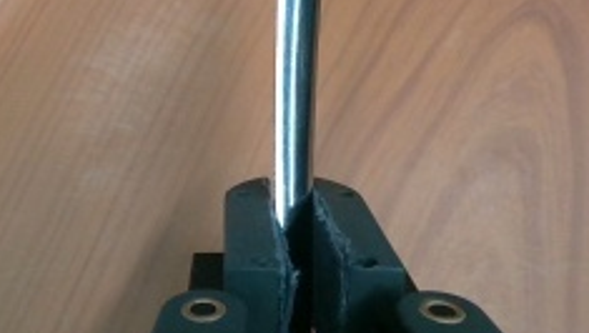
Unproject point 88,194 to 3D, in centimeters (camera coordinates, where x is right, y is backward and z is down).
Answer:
(-4.8, -12.2, 0.6)

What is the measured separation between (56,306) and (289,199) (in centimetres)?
5.8

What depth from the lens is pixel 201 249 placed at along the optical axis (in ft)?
0.400

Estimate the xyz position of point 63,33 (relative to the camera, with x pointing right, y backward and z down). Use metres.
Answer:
(-0.060, -0.137, -0.034)

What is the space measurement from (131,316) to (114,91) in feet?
0.184

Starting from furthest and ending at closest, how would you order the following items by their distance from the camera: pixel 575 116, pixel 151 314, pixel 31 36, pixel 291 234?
pixel 575 116 > pixel 31 36 > pixel 151 314 > pixel 291 234

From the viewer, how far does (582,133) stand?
0.155 meters

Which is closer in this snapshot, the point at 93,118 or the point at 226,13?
the point at 93,118

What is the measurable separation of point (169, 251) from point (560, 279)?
94mm

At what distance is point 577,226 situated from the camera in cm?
14.3

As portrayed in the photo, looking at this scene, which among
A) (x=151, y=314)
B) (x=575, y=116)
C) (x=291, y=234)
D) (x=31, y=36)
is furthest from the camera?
(x=575, y=116)

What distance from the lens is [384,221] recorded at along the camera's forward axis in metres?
0.133

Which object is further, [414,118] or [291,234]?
[414,118]

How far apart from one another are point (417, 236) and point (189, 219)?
2.15 inches

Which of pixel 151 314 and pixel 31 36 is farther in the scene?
pixel 31 36

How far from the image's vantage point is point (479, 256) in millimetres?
135

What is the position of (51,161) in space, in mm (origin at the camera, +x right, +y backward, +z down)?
(-57, -123, -1)

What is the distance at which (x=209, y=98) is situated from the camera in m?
0.138

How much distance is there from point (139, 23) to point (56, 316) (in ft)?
0.254

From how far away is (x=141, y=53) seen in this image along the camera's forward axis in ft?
0.456

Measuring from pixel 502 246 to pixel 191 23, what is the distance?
9.8cm

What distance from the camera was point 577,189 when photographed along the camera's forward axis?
14.8cm

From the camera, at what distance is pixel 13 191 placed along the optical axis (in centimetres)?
11.8
